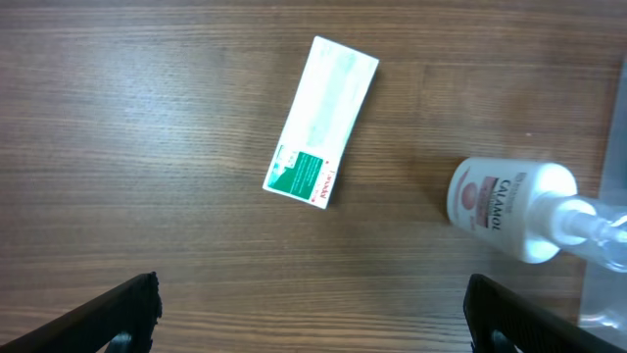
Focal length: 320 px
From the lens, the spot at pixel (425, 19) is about 26.3 centimetres away.
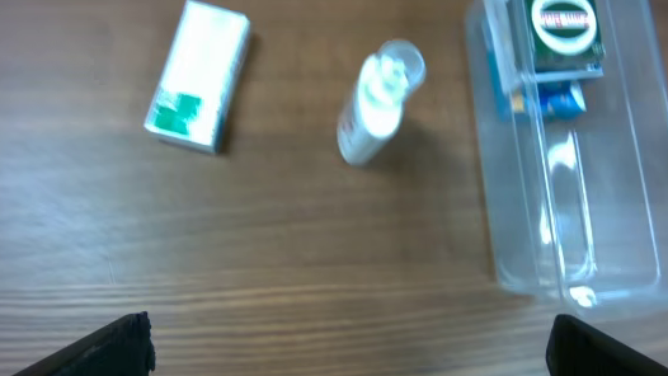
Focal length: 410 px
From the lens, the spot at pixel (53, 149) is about 33.5 centimetres away.
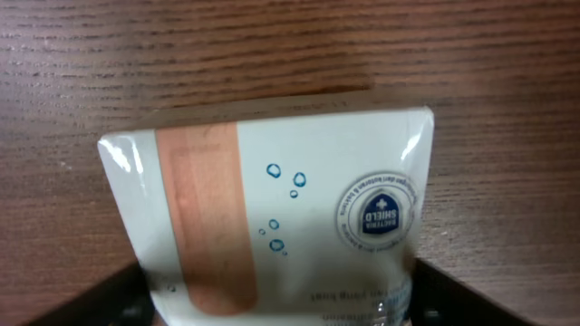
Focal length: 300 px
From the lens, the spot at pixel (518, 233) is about 12.6 centimetres away.
